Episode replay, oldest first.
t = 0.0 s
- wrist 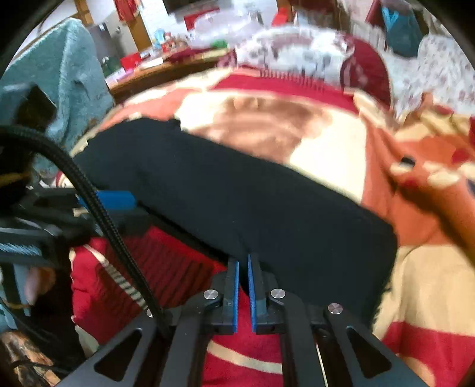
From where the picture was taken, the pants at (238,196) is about 15.4 cm away.
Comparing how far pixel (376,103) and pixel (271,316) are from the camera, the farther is pixel (376,103).
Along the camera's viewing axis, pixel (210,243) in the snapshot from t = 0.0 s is 14.4 cm out.
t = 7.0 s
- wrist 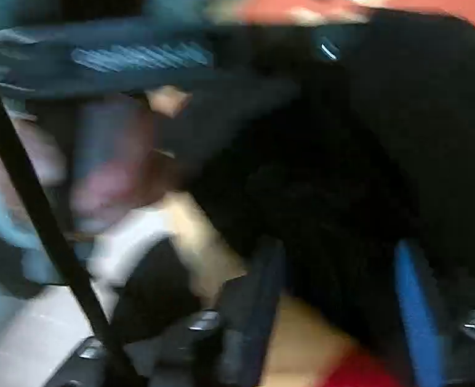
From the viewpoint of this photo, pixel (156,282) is 27.1 cm away.
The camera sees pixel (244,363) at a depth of 7.8 cm.
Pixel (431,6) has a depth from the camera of 17.2 cm.
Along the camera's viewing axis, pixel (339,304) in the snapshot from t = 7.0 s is 14.8 cm out.
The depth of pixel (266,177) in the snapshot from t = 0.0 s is 16.3 cm.
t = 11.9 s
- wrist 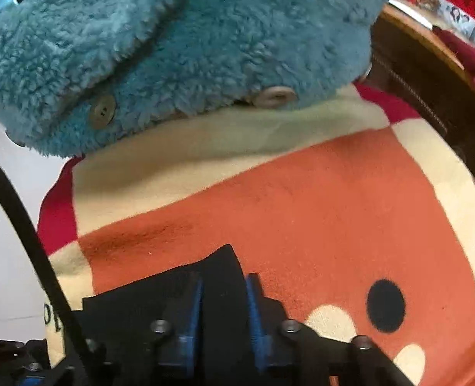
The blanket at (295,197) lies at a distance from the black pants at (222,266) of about 6.0 cm.
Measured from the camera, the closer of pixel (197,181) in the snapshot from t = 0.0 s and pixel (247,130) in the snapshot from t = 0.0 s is pixel (197,181) in the snapshot from t = 0.0 s.
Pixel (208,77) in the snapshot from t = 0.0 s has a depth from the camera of 36.3 cm.
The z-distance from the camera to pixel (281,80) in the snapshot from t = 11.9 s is 12.8 cm.
